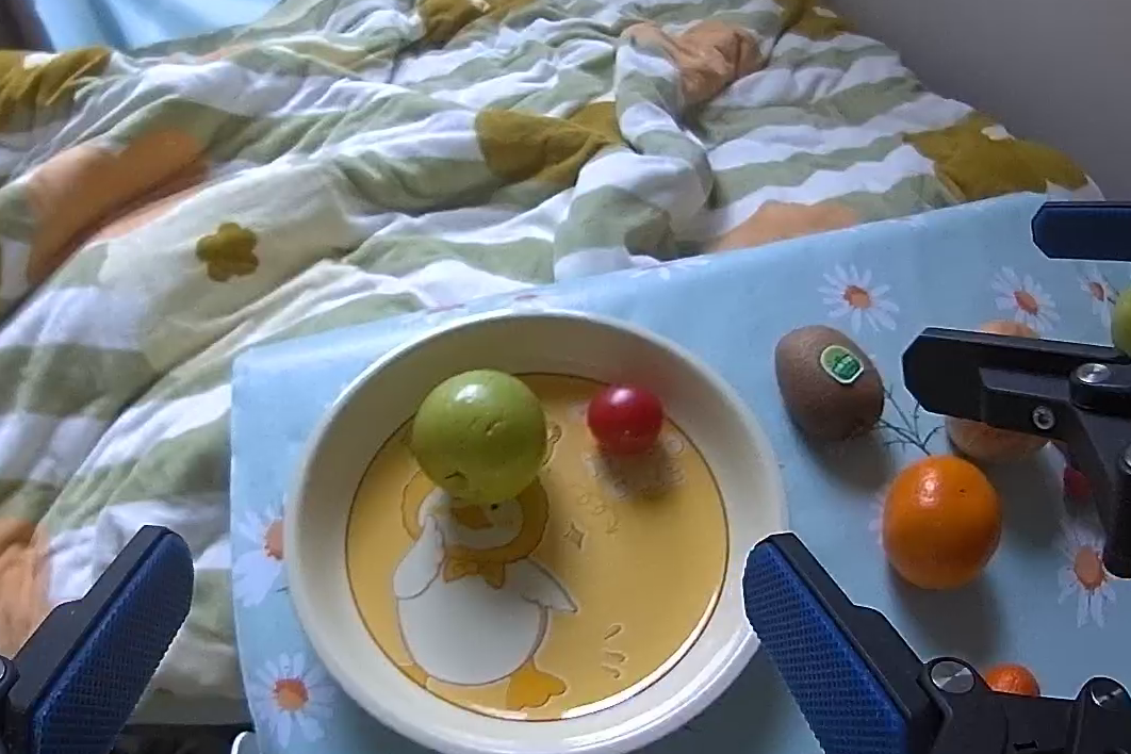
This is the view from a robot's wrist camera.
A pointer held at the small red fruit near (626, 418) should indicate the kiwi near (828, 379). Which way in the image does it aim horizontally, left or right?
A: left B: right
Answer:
B
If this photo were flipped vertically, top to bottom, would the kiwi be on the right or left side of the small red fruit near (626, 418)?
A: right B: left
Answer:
A
